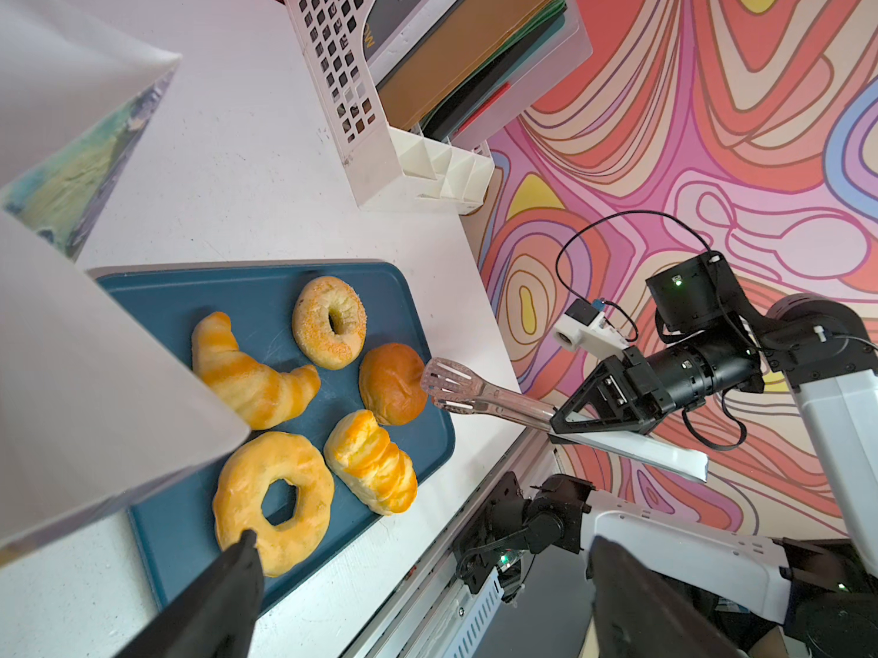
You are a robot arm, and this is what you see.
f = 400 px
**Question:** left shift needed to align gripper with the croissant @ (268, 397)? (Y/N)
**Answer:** Y.

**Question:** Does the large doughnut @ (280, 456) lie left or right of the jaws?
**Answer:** left

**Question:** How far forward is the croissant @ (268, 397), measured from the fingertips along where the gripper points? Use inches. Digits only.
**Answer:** 8.3

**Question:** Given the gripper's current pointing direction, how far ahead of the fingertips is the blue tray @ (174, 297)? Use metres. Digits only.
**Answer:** 0.247

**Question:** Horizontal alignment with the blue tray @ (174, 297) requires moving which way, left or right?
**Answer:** left

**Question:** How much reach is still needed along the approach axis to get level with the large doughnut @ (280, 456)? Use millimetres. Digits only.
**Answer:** 194

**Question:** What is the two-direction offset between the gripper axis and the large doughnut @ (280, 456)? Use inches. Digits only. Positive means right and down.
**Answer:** [-4.6, 5.6]

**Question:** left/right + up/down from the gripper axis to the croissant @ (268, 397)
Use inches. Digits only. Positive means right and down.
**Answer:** [-4.9, 3.8]

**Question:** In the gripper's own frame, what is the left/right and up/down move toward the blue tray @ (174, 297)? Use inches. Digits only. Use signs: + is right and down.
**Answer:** [-8.1, 1.1]

